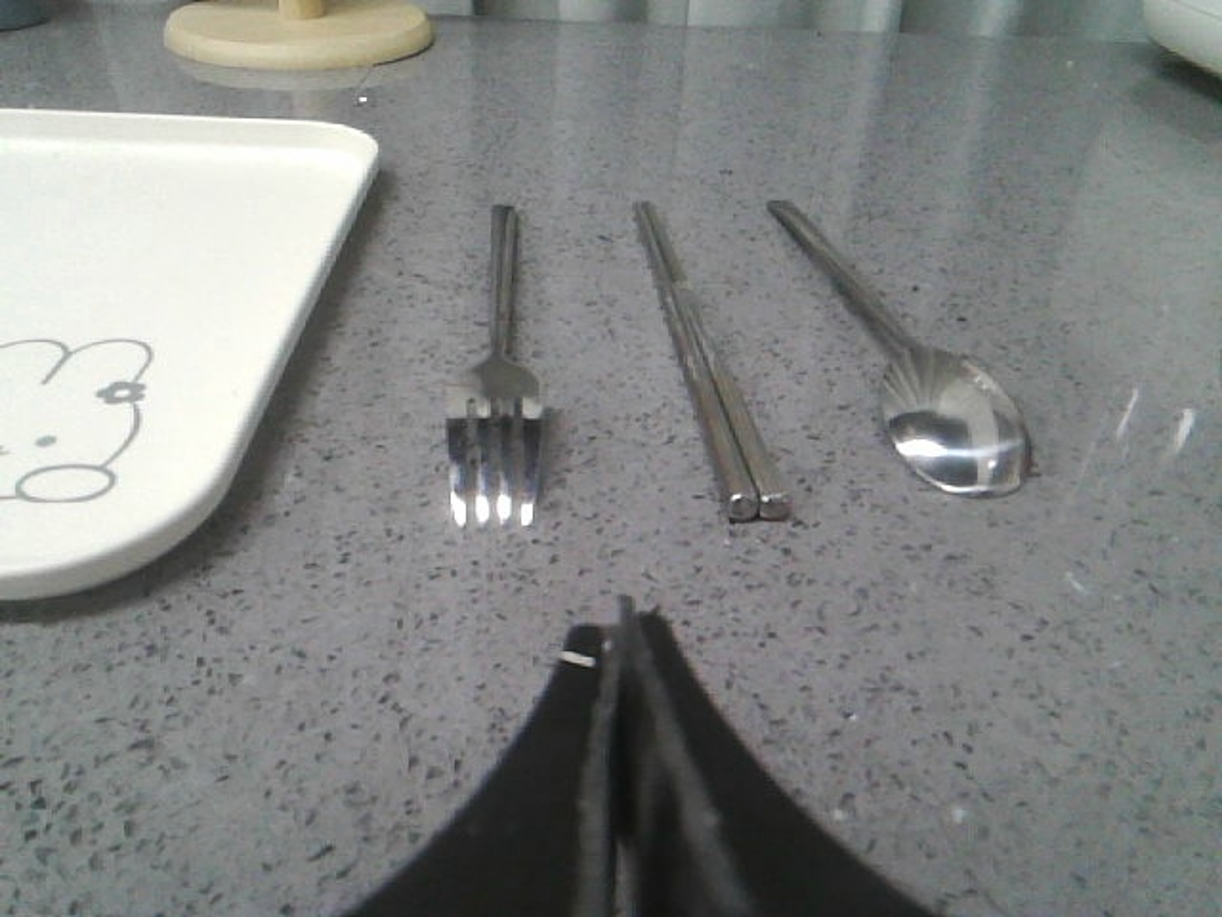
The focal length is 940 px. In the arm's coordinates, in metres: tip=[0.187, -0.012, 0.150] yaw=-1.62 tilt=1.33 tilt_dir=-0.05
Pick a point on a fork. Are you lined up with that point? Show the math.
Fork: pixel (493, 405)
Where the gripper would land, going straight down: (627, 896)
Error right in the picture ≈ -0.031 m
Error up in the picture ≈ 0.112 m
Picture right, in the arm's axes = (cos(yaw), sin(yaw)) = (cos(-1.62), sin(-1.62)) = (-0.049, -0.999)
Picture up, in the arm's axes = (-sin(yaw), cos(yaw)) = (0.999, -0.049)
Move = error right × picture right + error up × picture up = -0.031 × (-0.049, -0.999) + 0.112 × (0.999, -0.049) = (0.113, 0.025) m
Target = tip + move = (0.187, -0.012) + (0.113, 0.025) = (0.300, 0.013) m
Distance to move = √(0.113² + 0.025²) = 0.116 m
Lined up (within 0.02 m)? 0.116 ≥ 0.02, so no
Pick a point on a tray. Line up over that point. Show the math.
Tray: pixel (172, 243)
Where the gripper would land, going straight down: (627, 896)
Error right in the picture ≈ -0.148 m
Error up in the picture ≈ 0.217 m
Picture right, in the arm's axes = (cos(yaw), sin(yaw)) = (cos(-1.62), sin(-1.62)) = (-0.049, -0.999)
Picture up, in the arm's axes = (-sin(yaw), cos(yaw)) = (0.999, -0.049)
Move = error right × picture right + error up × picture up = -0.148 × (-0.049, -0.999) + 0.217 × (0.999, -0.049) = (0.224, 0.137) m
Target = tip + move = (0.187, -0.012) + (0.224, 0.137) = (0.411, 0.125) m
Distance to move = √(0.224² + 0.137²) = 0.263 m
Lined up before the move (within 0.02 m)? 0.263 ≥ 0.02, so no
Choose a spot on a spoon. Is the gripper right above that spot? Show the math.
Spoon: pixel (957, 428)
Where the gripper would land, going straight down: (627, 896)
Error right in the picture ≈ 0.088 m
Error up in the picture ≈ 0.125 m
Picture right, in the arm's axes = (cos(yaw), sin(yaw)) = (cos(-1.62), sin(-1.62)) = (-0.049, -0.999)
Picture up, in the arm's axes = (-sin(yaw), cos(yaw)) = (0.999, -0.049)
Move = error right × picture right + error up × picture up = 0.088 × (-0.049, -0.999) + 0.125 × (0.999, -0.049) = (0.121, -0.094) m
Target = tip + move = (0.187, -0.012) + (0.121, -0.094) = (0.308, -0.106) m
Distance to move = √(0.121² + (-0.094)²) = 0.153 m
Lined up (within 0.02 m)? 0.153 ≥ 0.02, so no
